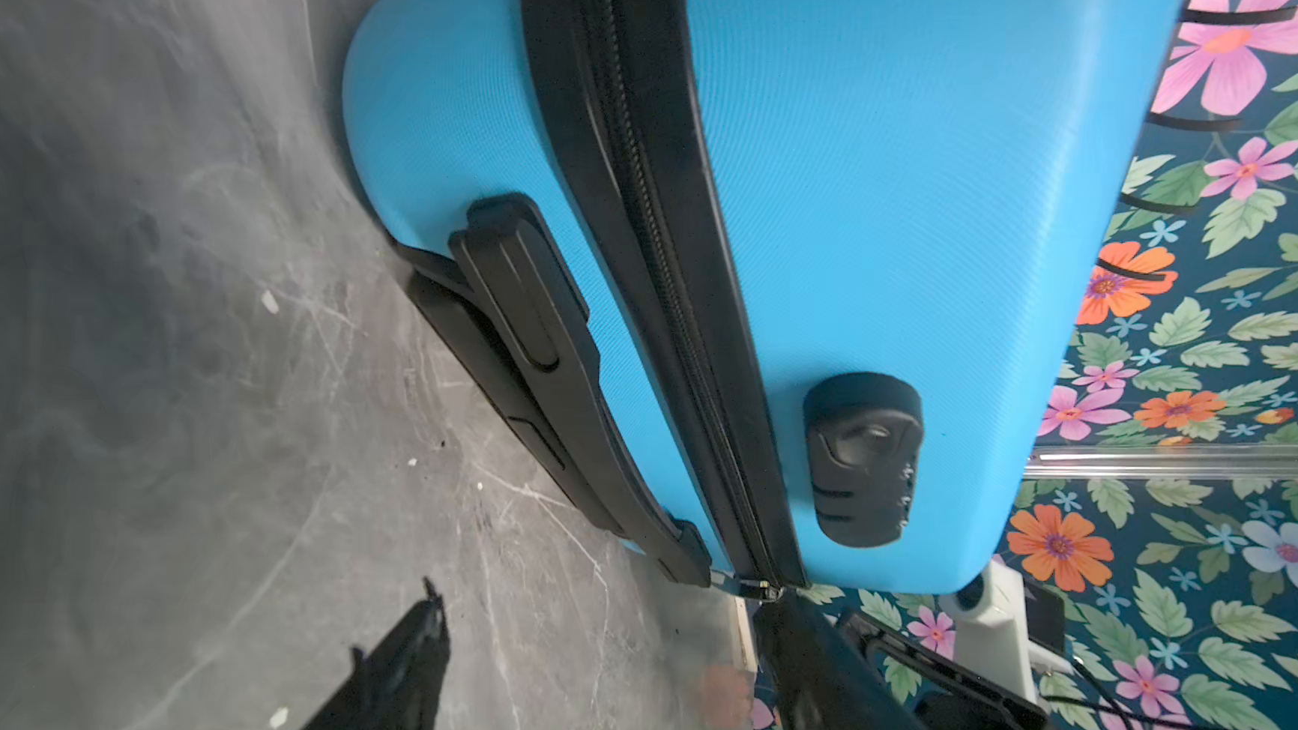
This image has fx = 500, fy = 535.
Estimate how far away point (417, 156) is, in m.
0.14
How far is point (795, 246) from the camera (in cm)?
11.9
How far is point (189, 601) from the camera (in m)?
0.12
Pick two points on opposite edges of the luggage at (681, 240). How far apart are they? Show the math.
Physical size ~ 18.7 cm
Edge pixels: (397, 240), (1099, 240)
Apparent size = 1099 - 397 = 702 px
